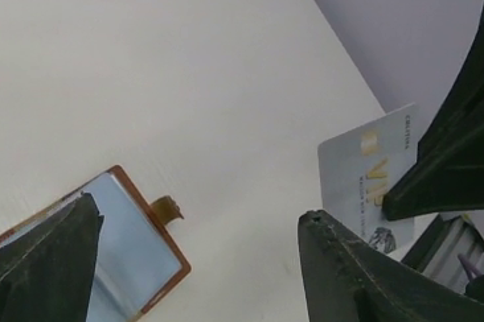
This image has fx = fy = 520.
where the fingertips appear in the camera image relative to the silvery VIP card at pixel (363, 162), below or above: below
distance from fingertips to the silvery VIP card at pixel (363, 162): 0.11 metres
